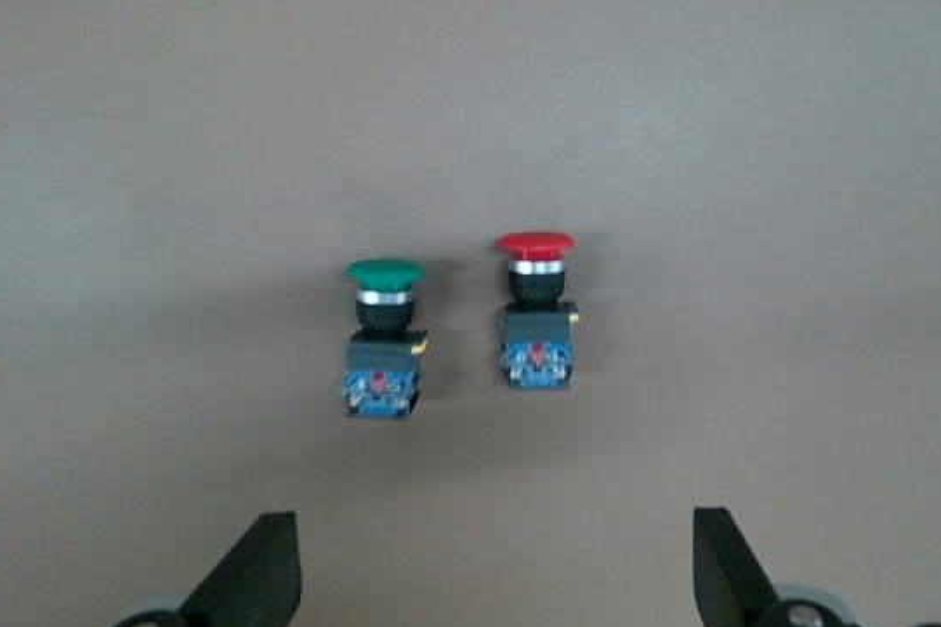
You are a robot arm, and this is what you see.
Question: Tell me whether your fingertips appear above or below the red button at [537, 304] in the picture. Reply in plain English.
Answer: The fingertips appear below the red button at [537, 304] in the picture.

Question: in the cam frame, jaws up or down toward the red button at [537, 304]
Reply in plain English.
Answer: Up from the camera's view.

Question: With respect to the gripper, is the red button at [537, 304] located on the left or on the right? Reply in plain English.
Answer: I'm going with right.

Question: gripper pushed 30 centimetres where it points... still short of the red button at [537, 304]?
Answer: No

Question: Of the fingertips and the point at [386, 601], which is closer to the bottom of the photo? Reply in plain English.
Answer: The point at [386, 601] is closer to the bottom edge than the fingertips.

